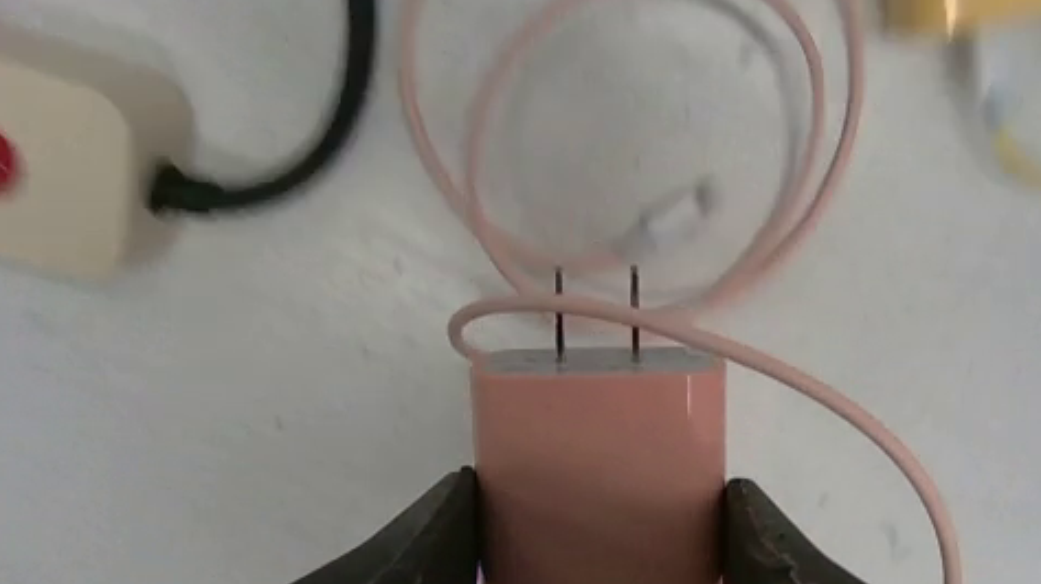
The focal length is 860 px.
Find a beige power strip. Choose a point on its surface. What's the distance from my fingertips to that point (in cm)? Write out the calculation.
Where the fingertips would meet: at (603, 493), depth ~ 14.9 cm
Beige power strip: at (56, 130), depth ~ 18.5 cm
Forward = object depth - fingertip depth = 18.5 - 14.9 = 3.6 cm
Right of the fingertips ~ -12.0 cm
Down from the fingertips ~ -7.4 cm
Straight-line distance = sqrt(forward**2 + right**2 + down**2) = sqrt(3.6**2 + (-12.0)**2 + (-7.4)**2) = 14.6 cm
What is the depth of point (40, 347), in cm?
23.4
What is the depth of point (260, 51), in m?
0.21
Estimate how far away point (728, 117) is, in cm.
22.2
